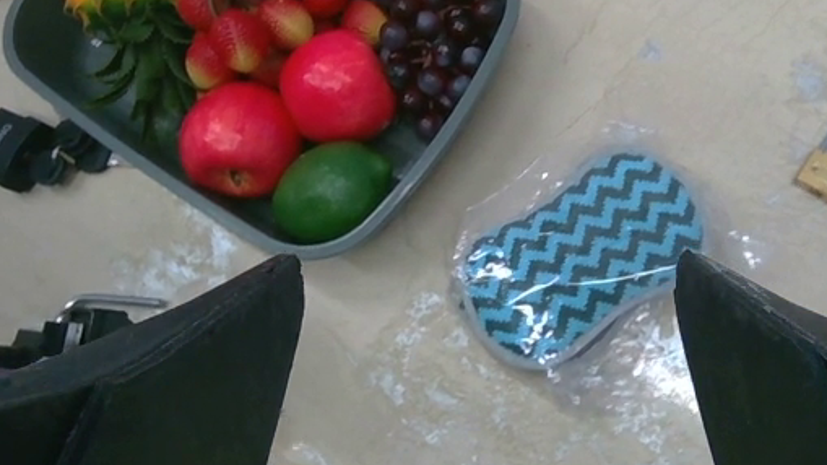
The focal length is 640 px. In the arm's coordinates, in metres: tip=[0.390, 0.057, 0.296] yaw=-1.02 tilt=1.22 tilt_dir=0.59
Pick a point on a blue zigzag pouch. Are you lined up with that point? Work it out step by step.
Blue zigzag pouch: at (551, 277)
Where the gripper would land if lowered vertically: (536, 356)
Offset right in the picture ~ 0.009 m
Offset up in the picture ~ 0.044 m
Picture right, in the arm's axes = (cos(yaw), sin(yaw)) = (cos(-1.02), sin(-1.02)) = (0.523, -0.852)
Picture up, in the arm's axes = (-sin(yaw), cos(yaw)) = (0.852, 0.523)
Move = offset right * picture right + offset up * picture up = 0.009 * (0.523, -0.852) + 0.044 * (0.852, 0.523) = (0.042, 0.015) m
New position = tip + move = (0.390, 0.057) + (0.042, 0.015) = (0.432, 0.072) m
Length of the move = sqrt(0.042**2 + 0.015**2) = 0.045 m
Lined up (within 0.02 m)? 0.045 >= 0.02, so no
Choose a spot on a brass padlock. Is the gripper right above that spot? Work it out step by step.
Brass padlock: at (826, 176)
Where the gripper would land if lowered vertically: (536, 356)
Offset right in the picture ~ 0.188 m
Offset up in the picture ~ 0.113 m
Picture right, in the arm's axes = (cos(yaw), sin(yaw)) = (cos(-1.02), sin(-1.02)) = (0.523, -0.852)
Picture up, in the arm's axes = (-sin(yaw), cos(yaw)) = (0.852, 0.523)
Move = offset right * picture right + offset up * picture up = 0.188 * (0.523, -0.852) + 0.113 * (0.852, 0.523) = (0.195, -0.101) m
New position = tip + move = (0.390, 0.057) + (0.195, -0.101) = (0.585, -0.044) m
Length of the move = sqrt(0.195**2 + (-0.101)**2) = 0.220 m
Lined up (within 0.02 m)? 0.220 >= 0.02, so no
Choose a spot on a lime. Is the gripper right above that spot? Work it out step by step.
Lime: at (338, 181)
Where the gripper would land if lowered vertically: (536, 356)
Offset right in the picture ~ -0.120 m
Offset up in the picture ~ 0.105 m
Picture right, in the arm's axes = (cos(yaw), sin(yaw)) = (cos(-1.02), sin(-1.02)) = (0.523, -0.852)
Picture up, in the arm's axes = (-sin(yaw), cos(yaw)) = (0.852, 0.523)
Move = offset right * picture right + offset up * picture up = -0.120 * (0.523, -0.852) + 0.105 * (0.852, 0.523) = (0.027, 0.157) m
New position = tip + move = (0.390, 0.057) + (0.027, 0.157) = (0.417, 0.214) m
Length of the move = sqrt(0.027**2 + 0.157**2) = 0.159 m
Lined up (within 0.02 m)? 0.159 >= 0.02, so no
